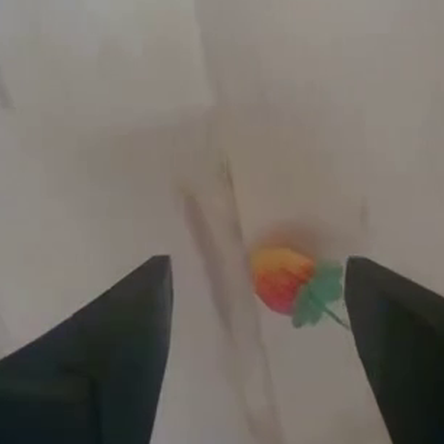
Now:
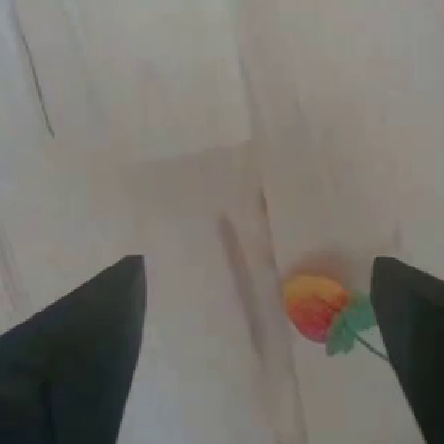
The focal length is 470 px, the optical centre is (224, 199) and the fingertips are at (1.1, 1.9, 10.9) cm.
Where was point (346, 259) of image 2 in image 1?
[312, 230]
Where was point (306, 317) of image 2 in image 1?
[273, 289]
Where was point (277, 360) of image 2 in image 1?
[245, 333]
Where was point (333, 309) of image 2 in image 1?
[299, 280]
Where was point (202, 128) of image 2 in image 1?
[163, 94]
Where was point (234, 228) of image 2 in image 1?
[197, 198]
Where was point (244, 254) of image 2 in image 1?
[209, 226]
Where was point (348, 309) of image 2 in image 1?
[315, 281]
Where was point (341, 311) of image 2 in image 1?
[307, 282]
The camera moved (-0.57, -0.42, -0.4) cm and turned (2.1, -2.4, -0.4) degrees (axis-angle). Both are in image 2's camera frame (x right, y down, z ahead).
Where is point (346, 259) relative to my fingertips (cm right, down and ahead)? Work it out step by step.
Same point in image 1: (312, 230)
Lens distortion: small
Corrected for the turn = (312, 230) rotated by (-2.1, 2.4, 0.4) degrees = (333, 248)
Shift in x = 333 - 346 = -13 px
Pixels from centre = 333 - 224 = 109 px
Depth = (focal length * move right - pixels from centre * move ahead) / shift = (470 * (-0.57) - 109 * (-0.4)) / (-13) = (-267.9 - (-43.6)) / (-13) = -224.3 / (-13) = 17.3 cm
Right of the camera = (x - centre x) * depth / focal length = (346 - 224) * 17.3 / 470 = 4.5 cm
Down from the camera = (y - centre y) * depth / focal length = (259 - 199) * 17.3 / 470 = 2.2 cm
From the fingertips = (right, down, depth) - fingertips = (4.5, 2.2, 17.3) - (1.1, 1.9, 10.9) = (3.4, 0.3, 6.4) cm
Would closing now pinch that exact spot? no
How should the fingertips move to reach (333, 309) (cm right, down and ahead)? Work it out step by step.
Same point in image 1: (299, 280)
Lens distortion: small
Corrected for the turn = (299, 280) rotated by (-2.1, 2.4, 0.4) degrees = (319, 299)
Shift in x = 319 - 333 = -14 px
Pixels from centre = 319 - 224 = 95 px
Depth = (focal length * move right - pixels from centre * move ahead) / shift = (470 * (-0.57) - 95 * (-0.4)) / (-14) = (-267.9 - (-38)) / (-14) = -229.9 / (-14) = 16.4 cm
Right of the camera = (x - centre x) * depth / focal length = (333 - 224) * 16.4 / 470 = 3.8 cm
Down from the camera = (y - centre y) * depth / focal length = (309 - 199) * 16.4 / 470 = 3.8 cm
From the fingertips = (right, down, depth) - fingertips = (3.8, 3.8, 16.4) - (1.1, 1.9, 10.9) = (2.7, 1.9, 5.5) cm
Would closing now pinch that exact spot? no
